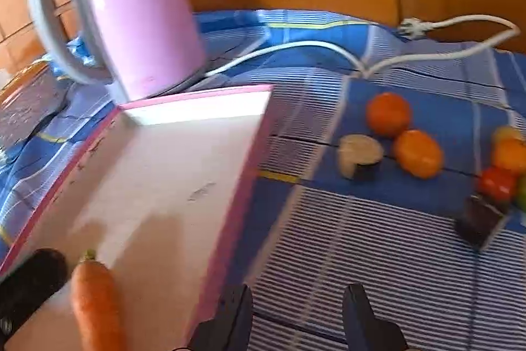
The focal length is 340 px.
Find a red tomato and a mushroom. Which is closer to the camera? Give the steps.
Red tomato: at (496, 181), depth ≈ 21.5 cm
Mushroom: at (359, 154), depth ≈ 23.8 cm
Compare the depths: 21.5 < 23.8
Closer to the camera: red tomato
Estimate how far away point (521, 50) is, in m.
0.373
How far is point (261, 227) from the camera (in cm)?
22.8
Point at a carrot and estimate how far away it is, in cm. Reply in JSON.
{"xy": [99, 314], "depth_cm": 16.6}
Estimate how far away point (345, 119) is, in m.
0.306
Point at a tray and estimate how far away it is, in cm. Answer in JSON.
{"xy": [244, 171], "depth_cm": 22.4}
